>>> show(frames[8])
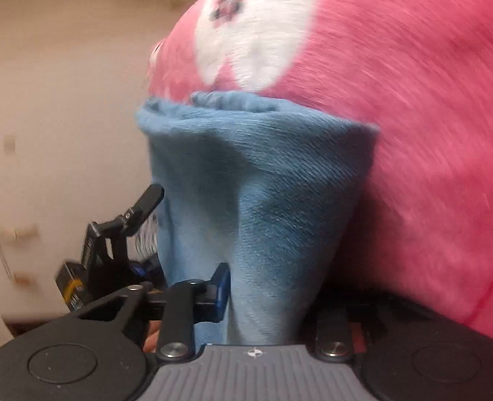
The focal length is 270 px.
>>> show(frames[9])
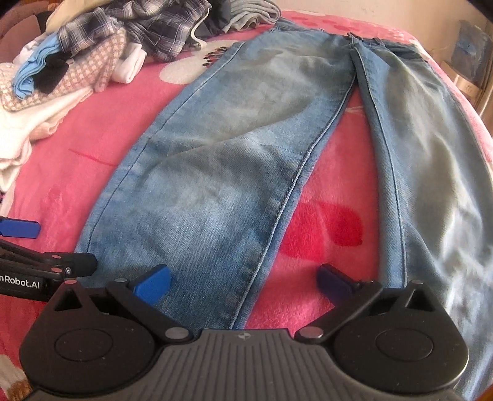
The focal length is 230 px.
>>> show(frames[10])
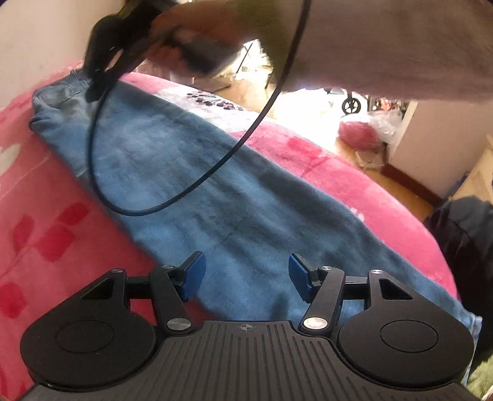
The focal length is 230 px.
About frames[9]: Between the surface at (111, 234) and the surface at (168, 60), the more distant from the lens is the surface at (168, 60).
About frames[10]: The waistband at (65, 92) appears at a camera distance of 33 centimetres.
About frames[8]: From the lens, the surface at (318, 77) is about 9 centimetres away.
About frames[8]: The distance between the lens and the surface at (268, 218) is 7 centimetres.
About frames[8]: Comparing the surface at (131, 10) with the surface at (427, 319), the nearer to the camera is the surface at (427, 319).
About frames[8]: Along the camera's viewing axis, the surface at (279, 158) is 7 centimetres out.
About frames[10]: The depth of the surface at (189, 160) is 23 centimetres.
